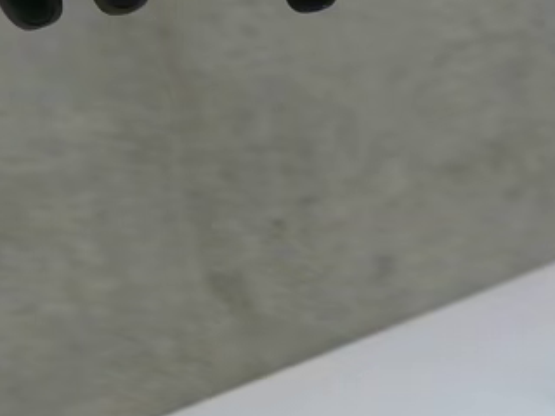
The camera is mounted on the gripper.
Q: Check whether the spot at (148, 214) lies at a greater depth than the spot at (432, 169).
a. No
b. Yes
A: a.
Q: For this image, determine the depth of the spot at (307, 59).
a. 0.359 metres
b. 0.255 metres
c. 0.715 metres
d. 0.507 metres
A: c.
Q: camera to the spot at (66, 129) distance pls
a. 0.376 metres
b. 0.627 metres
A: b.
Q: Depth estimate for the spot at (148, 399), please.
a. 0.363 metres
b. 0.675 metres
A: b.
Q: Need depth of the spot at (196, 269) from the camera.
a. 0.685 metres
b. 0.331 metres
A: a.
